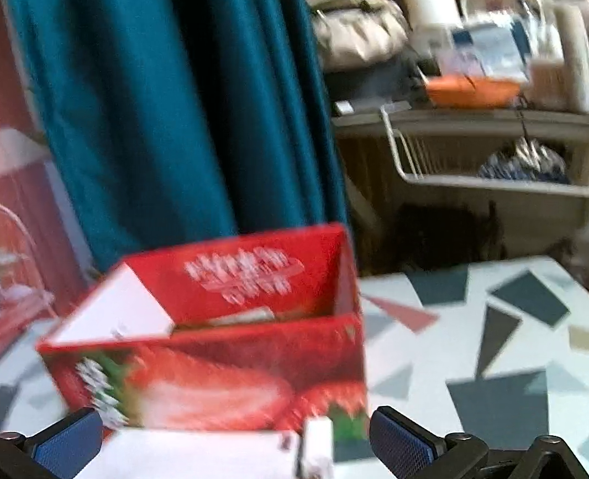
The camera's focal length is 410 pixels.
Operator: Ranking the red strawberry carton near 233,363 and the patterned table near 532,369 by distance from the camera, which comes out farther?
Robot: the patterned table
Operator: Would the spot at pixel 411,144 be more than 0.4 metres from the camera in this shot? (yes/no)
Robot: yes
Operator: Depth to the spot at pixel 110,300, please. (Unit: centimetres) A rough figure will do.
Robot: around 47 centimetres
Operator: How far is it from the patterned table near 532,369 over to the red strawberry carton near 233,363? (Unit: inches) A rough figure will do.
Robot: around 13 inches
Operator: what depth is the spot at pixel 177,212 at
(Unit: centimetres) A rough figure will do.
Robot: around 60 centimetres
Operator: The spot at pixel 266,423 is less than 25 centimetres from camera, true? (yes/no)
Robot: no
